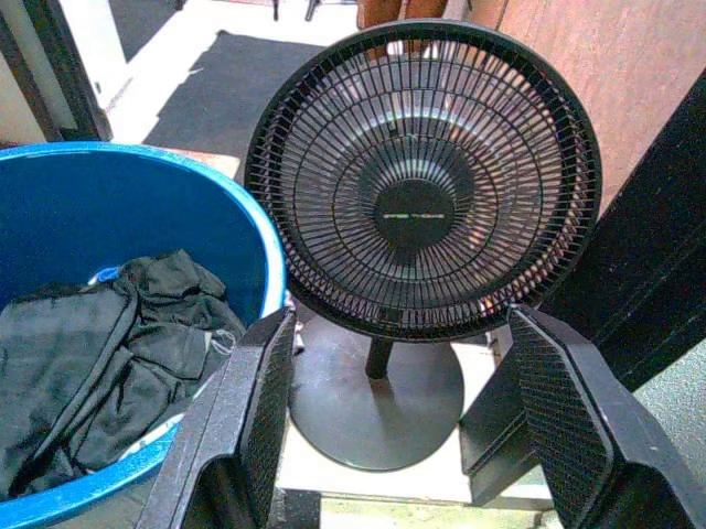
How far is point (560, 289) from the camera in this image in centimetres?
48.3

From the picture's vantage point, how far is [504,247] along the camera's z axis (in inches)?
18.12

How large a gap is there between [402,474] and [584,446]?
0.735 metres

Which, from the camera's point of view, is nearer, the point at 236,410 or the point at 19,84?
the point at 236,410

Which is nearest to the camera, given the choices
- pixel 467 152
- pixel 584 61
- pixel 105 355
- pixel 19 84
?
pixel 105 355

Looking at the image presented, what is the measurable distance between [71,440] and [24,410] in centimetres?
4.1

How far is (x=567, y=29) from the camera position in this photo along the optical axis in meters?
0.658

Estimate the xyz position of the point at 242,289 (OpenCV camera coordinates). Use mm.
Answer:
(-111, 31, 430)

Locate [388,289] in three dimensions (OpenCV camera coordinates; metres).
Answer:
(0.035, 0.035, 0.497)

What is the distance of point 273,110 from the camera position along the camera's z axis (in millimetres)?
406

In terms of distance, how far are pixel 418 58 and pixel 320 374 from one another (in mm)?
586

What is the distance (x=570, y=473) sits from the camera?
0.267ft

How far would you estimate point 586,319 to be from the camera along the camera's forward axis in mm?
436

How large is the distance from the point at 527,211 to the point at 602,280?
0.307 ft

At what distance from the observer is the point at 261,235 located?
342 mm

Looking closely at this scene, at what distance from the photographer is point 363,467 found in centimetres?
71.8

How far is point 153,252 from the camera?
45.9 cm

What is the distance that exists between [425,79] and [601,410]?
1.174 ft

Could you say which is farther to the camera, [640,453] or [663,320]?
[663,320]

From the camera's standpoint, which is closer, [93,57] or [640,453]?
[640,453]

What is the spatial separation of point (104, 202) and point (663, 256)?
480 millimetres

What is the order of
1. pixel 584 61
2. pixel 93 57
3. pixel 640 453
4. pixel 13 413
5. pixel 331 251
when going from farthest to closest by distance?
pixel 93 57, pixel 584 61, pixel 331 251, pixel 13 413, pixel 640 453

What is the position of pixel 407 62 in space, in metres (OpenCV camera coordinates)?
(0.042, -0.165, 0.377)
